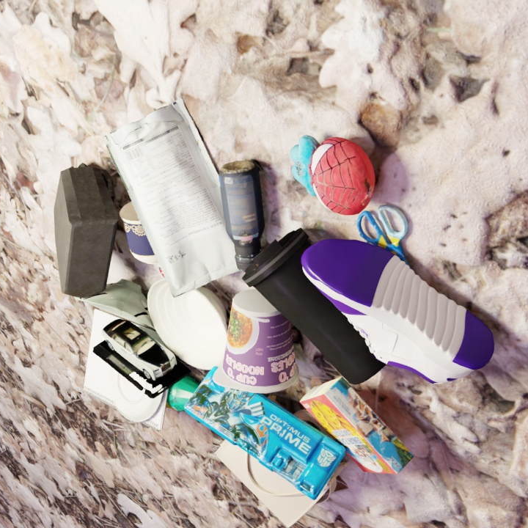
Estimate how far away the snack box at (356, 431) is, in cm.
97.3
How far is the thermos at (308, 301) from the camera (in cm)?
90.9
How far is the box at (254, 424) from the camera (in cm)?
106.4
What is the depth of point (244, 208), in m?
0.922
